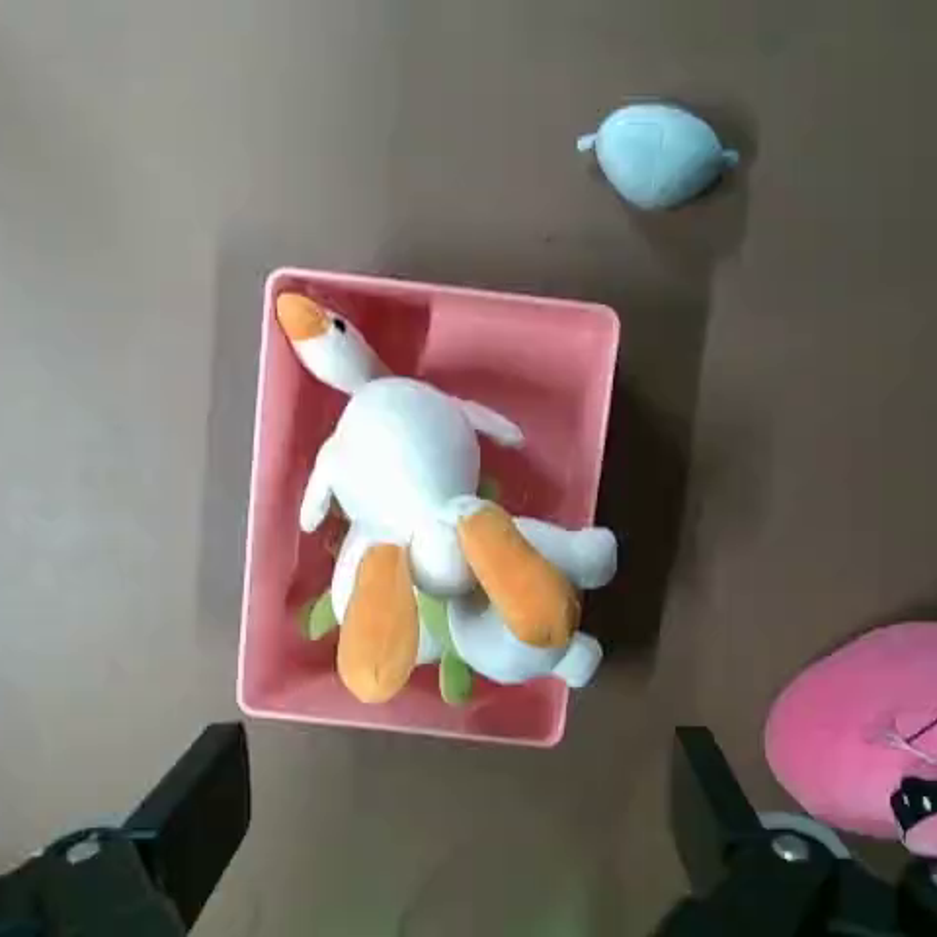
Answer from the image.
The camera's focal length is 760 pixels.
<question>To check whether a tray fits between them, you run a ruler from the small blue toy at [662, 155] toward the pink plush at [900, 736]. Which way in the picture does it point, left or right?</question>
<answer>Right.</answer>
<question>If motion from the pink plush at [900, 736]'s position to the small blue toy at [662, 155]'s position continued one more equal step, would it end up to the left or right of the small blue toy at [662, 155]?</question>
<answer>Left.</answer>
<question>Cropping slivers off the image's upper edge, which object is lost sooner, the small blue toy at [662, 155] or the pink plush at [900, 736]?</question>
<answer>The small blue toy.</answer>
